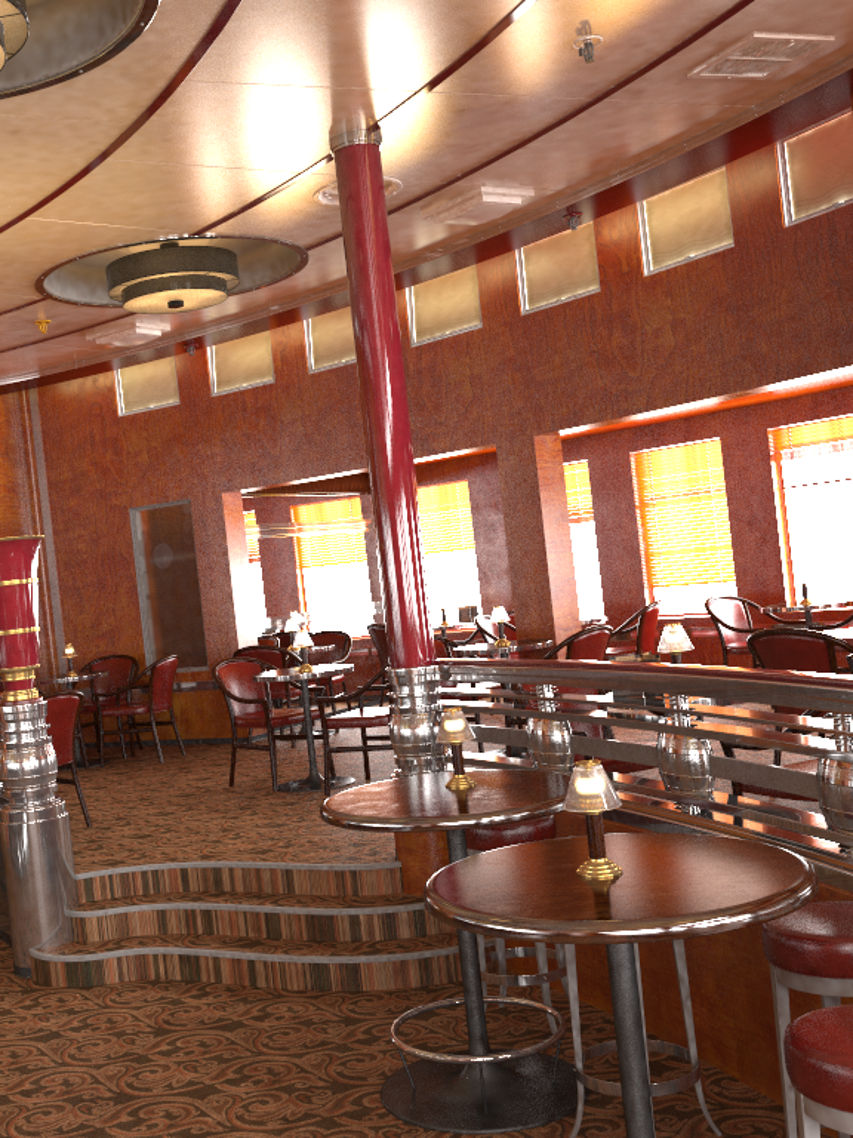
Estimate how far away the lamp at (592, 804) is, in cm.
295.2
